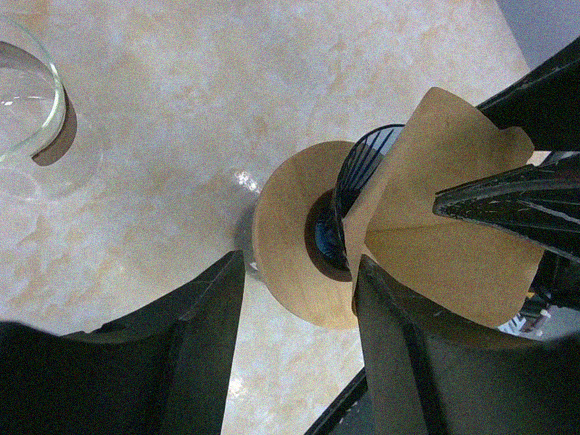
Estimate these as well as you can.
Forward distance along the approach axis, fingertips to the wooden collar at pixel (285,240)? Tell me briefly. Around 4.3 cm to go.
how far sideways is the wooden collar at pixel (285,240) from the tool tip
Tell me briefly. Estimate: 0.7 cm to the left.
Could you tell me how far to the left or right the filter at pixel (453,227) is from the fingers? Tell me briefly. Roughly 8.1 cm to the right.
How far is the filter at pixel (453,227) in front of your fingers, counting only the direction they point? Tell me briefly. 3.4 cm.
